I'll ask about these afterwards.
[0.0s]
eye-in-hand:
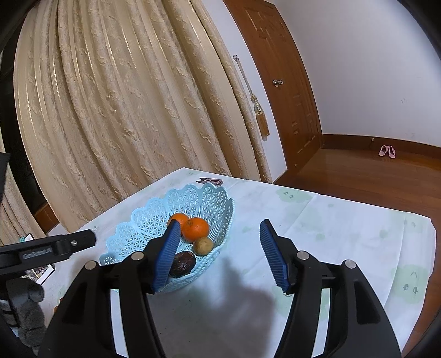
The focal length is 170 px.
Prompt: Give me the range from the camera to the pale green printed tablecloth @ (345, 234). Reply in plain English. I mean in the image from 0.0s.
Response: The depth of the pale green printed tablecloth @ (345, 234) is 151 mm.

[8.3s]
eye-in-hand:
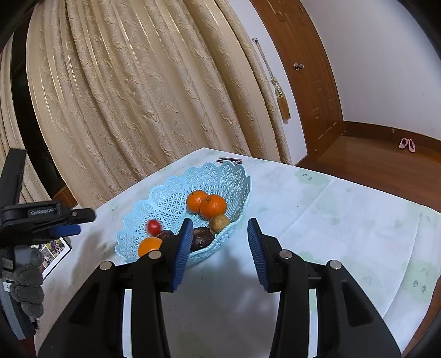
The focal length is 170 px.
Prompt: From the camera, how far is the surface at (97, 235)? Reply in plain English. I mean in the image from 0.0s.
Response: The z-distance from the camera to the surface at (97, 235) is 381 mm.

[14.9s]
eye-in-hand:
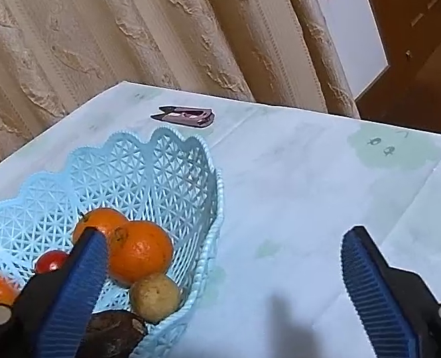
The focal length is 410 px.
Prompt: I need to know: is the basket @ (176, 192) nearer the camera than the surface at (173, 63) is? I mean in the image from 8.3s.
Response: yes

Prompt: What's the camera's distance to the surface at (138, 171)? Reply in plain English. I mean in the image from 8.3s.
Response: The estimated depth of the surface at (138, 171) from the camera is 673 mm.

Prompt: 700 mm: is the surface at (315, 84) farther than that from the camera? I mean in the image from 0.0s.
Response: yes

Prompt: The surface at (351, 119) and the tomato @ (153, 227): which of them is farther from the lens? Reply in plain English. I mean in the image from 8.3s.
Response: Seen from the camera, of the surface at (351, 119) and the tomato @ (153, 227) the further one is the surface at (351, 119).

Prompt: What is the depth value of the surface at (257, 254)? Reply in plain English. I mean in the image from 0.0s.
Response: The surface at (257, 254) is at a depth of 185 mm.

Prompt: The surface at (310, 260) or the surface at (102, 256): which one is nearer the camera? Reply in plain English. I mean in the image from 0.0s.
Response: Looking at the surface at (310, 260) and the surface at (102, 256), the camera sits closer to the surface at (310, 260).

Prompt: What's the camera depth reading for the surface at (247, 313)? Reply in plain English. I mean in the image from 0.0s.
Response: From where the picture was taken, the surface at (247, 313) is about 123 mm away.

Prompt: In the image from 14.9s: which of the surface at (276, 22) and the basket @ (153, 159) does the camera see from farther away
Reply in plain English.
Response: Of the two, the surface at (276, 22) and the basket @ (153, 159), the farther is the surface at (276, 22).

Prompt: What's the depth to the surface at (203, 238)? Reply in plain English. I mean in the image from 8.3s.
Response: The camera is separated from the surface at (203, 238) by 190 mm.

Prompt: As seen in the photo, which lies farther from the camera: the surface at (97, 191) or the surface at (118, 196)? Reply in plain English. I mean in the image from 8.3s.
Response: Comparing the surface at (118, 196) and the surface at (97, 191), the more distant object is the surface at (97, 191).

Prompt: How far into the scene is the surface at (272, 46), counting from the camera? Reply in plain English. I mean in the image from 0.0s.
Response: The surface at (272, 46) lies at roughly 1246 mm from the camera.

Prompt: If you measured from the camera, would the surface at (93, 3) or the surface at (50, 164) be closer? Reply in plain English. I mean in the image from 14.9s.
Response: Between the surface at (50, 164) and the surface at (93, 3), the nearer to the camera turns out to be the surface at (50, 164).

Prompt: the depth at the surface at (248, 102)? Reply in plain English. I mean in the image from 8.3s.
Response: The z-distance from the camera to the surface at (248, 102) is 830 mm.

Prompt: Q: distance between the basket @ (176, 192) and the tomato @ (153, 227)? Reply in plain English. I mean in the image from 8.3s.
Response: The straight-line distance between the basket @ (176, 192) and the tomato @ (153, 227) is 89 mm.

